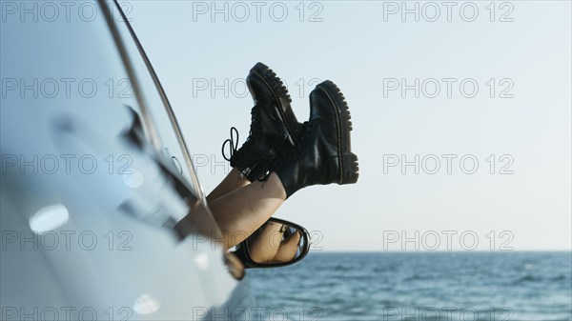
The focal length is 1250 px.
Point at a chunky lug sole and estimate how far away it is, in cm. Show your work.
Position in the image: (342, 133)
Edge pixels: (331, 81), (352, 183)
Apparent size = √((352 - 331)² + (183 - 81)²) = 104 px
True size ≈ 28.3 cm
Distance from the camera = focal length · true size / apparent size = 1250 · 28.3 / 104 = 340.1 cm
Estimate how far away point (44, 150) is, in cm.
197.4
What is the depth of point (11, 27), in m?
1.995
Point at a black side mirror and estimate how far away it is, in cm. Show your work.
Position in the image: (275, 245)
Edge pixels: (236, 254), (309, 235)
Apparent size = √((309 - 236)² + (254 - 235)²) = 75 px
True size ≈ 17.0 cm
Distance from the camera = focal length · true size / apparent size = 1250 · 17.0 / 75 = 283.3 cm
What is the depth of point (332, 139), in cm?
338.0
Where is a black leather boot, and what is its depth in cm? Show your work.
Position in the image: (265, 125)
Edge pixels: (255, 179), (275, 73)
Apparent size = √((275 - 255)² + (179 - 73)²) = 108 px
True size ≈ 29.7 cm
Distance from the camera = focal length · true size / apparent size = 1250 · 29.7 / 108 = 343.8 cm
